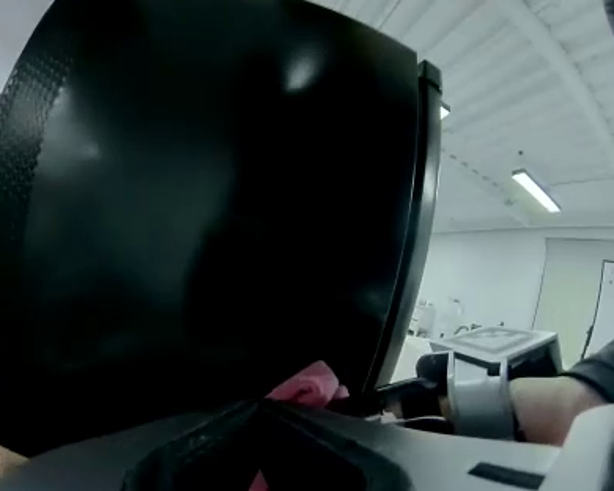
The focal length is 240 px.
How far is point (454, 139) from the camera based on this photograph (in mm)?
2775

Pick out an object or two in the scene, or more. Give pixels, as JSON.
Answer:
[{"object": "fridge", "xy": [203, 200]}]

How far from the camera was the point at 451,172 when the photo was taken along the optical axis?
3.507 meters

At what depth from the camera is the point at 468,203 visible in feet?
14.052

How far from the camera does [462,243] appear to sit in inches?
219.02
